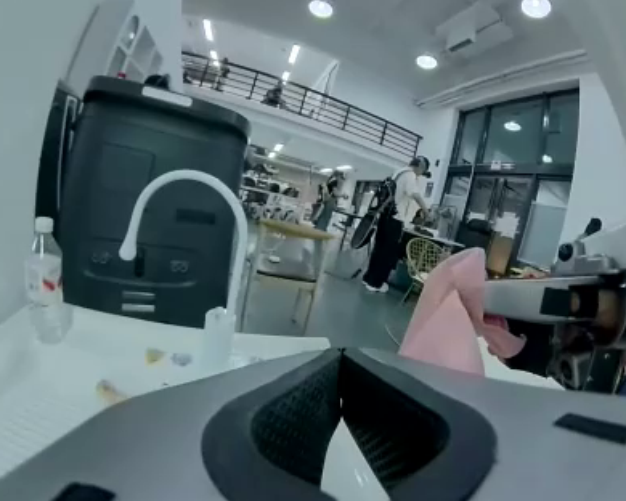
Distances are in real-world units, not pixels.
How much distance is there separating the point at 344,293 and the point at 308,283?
1.435m

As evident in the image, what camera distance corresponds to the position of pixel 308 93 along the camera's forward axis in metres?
5.629

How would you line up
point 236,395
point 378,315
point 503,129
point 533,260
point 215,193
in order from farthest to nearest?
point 503,129, point 533,260, point 378,315, point 215,193, point 236,395

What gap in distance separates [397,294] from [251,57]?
6.127 m

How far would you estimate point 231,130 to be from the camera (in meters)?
0.685

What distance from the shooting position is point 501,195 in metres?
4.767

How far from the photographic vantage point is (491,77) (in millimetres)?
3946

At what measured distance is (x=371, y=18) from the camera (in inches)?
151.95

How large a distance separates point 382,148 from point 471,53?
3440 mm

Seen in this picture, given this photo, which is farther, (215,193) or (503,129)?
(503,129)

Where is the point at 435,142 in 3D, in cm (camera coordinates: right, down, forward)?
(374.5, -332.2, 640.0)

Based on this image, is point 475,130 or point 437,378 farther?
point 475,130

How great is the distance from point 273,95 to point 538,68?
6.245 meters

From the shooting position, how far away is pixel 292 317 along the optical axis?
1.760m

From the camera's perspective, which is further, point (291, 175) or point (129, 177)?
point (291, 175)

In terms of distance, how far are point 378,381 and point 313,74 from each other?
697.5 centimetres

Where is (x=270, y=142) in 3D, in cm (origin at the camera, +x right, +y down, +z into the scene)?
(-114.8, -280.4, 591.7)

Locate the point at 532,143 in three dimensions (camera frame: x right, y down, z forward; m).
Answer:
(5.038, -2.414, 3.961)

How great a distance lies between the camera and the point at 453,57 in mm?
4196

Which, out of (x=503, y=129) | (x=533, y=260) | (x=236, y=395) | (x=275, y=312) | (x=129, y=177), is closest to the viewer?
(x=236, y=395)

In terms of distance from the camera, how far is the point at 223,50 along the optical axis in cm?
461.4

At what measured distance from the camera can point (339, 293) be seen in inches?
103.56

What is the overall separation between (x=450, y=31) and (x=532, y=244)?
16.675 feet
